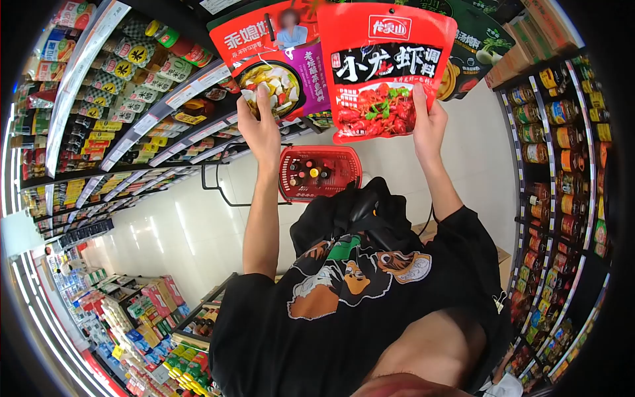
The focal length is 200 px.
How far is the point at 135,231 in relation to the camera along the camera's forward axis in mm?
3669

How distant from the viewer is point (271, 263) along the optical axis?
0.409 meters

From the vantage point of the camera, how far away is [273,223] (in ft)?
1.314

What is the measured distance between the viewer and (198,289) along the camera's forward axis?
71.04 inches

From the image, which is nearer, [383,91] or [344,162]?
[383,91]

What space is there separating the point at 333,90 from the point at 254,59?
13.7 centimetres

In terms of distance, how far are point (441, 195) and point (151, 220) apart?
16.496 ft

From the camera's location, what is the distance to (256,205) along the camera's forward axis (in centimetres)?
38.2

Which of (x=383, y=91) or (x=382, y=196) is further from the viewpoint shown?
(x=382, y=196)

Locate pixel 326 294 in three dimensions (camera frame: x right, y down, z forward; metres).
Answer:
(0.022, 0.141, 0.258)

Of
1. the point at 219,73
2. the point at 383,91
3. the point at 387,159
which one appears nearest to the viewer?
the point at 383,91

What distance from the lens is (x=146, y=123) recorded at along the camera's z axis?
41.5 cm

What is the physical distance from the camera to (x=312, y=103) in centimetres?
36.4

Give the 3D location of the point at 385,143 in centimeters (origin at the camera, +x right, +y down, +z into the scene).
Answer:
(47.9, -31.3, 121.1)

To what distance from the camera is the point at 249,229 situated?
390mm

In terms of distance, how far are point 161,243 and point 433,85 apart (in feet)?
16.461

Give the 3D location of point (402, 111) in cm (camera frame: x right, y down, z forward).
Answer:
(15.4, -13.6, 29.3)

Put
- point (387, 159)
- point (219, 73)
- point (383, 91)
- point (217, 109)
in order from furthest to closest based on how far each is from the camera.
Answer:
1. point (387, 159)
2. point (217, 109)
3. point (219, 73)
4. point (383, 91)

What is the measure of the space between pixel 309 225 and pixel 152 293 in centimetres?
206.9

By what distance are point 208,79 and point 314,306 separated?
0.493m

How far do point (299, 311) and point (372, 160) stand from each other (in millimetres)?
1222

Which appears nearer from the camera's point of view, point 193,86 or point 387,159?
point 193,86

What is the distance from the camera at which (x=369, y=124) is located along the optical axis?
317mm
